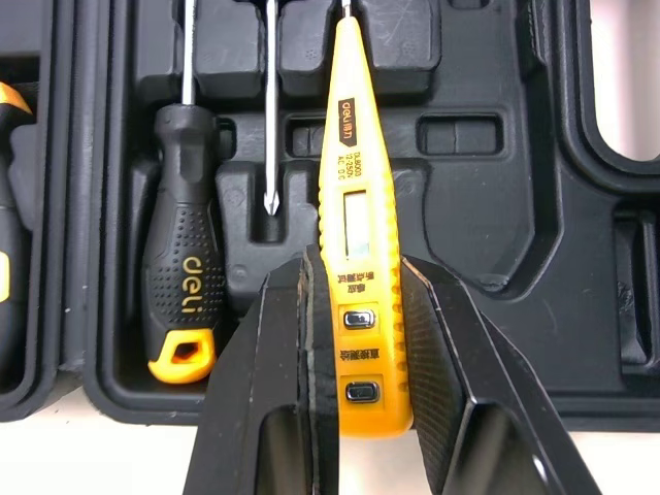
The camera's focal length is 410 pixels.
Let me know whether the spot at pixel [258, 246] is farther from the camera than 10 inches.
No.
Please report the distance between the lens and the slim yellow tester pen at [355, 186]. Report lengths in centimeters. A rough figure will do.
About 10 centimeters.
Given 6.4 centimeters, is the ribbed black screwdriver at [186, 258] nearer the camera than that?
No.
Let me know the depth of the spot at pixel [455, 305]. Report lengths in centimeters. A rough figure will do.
About 7 centimeters.
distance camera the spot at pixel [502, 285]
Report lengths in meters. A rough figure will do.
About 0.13 meters.
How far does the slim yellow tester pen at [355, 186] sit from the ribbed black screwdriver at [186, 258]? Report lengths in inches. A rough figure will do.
About 2 inches.
